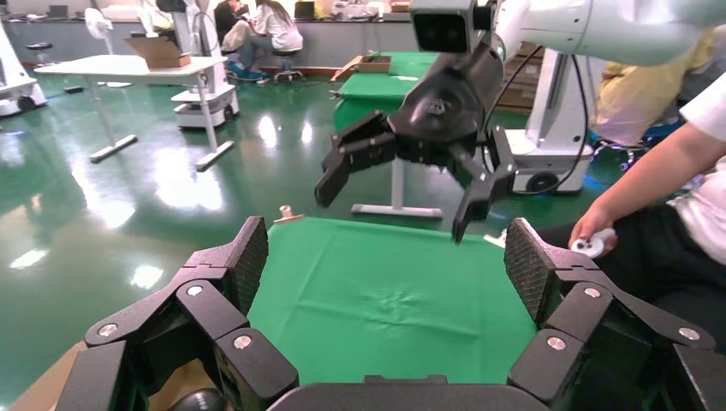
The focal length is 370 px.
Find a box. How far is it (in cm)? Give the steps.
Position in the image: (155, 49)
Opposite edges: (157, 37), (157, 68)
Size in the image = 68 - 37 = 31 px
Actual size: about 21.1 cm
Depth = focal length * actual size / size in the image = 370 * 21.1 / 31 = 251.8 cm
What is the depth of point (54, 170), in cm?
285.0
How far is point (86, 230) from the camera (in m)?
2.179
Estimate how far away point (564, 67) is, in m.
2.043
